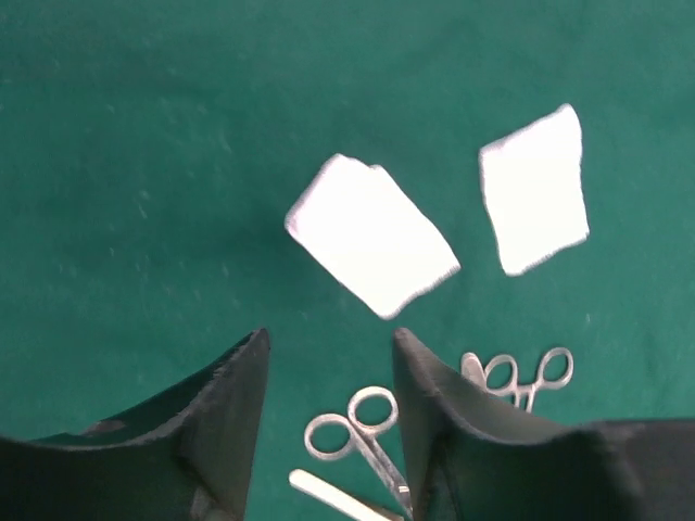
viewer distance to pixel column 91, row 104: 0.15 metres.
straight-line distance pixel column 598, row 126 to pixel column 636, row 406: 0.19 metres.
proximity winner pixel column 27, row 52 vs pixel column 516, row 281: Pixel column 27, row 52.
pixel column 152, row 348 depth from viewpoint: 0.19 metres.
